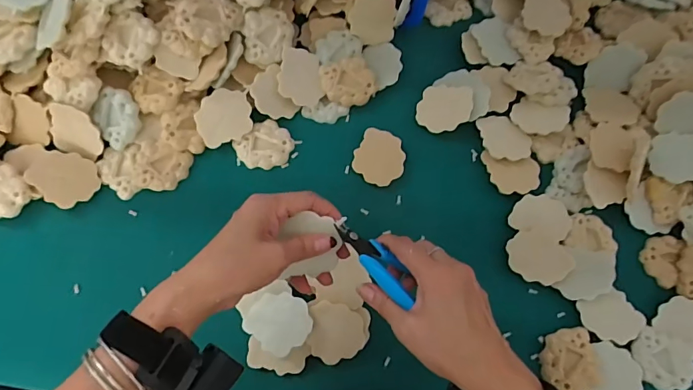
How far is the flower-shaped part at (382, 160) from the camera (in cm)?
51.1
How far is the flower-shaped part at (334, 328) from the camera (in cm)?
45.0
